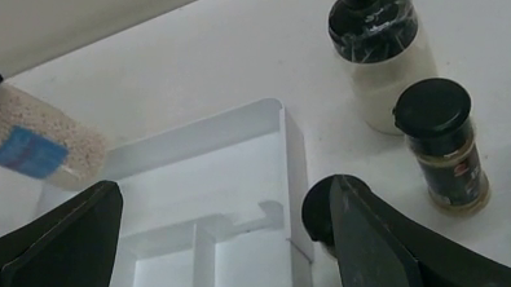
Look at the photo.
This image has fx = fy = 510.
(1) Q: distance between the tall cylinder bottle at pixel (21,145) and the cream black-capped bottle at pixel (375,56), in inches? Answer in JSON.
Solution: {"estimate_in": 10.2}
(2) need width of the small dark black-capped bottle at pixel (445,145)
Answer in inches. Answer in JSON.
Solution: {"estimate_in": 1.4}
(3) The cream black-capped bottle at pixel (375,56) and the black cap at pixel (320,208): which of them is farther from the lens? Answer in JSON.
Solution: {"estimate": "cream black-capped bottle"}
